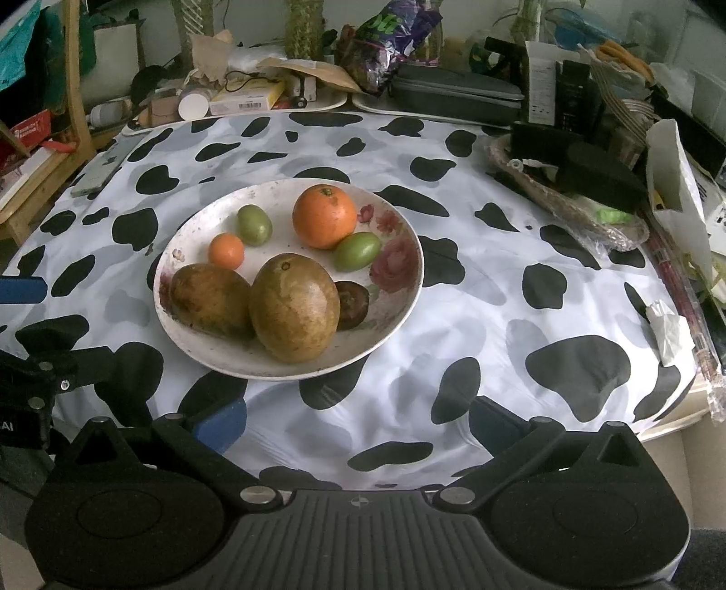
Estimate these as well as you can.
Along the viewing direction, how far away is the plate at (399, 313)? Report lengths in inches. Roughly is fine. About 9 inches
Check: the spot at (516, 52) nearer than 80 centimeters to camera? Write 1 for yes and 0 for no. 1
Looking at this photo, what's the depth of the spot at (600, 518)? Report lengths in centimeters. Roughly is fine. About 4 centimeters
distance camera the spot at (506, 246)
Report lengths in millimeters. About 295 millimeters
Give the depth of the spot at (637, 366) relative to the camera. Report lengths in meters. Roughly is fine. About 0.23 meters
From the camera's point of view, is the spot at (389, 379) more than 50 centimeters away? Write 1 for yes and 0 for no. 0
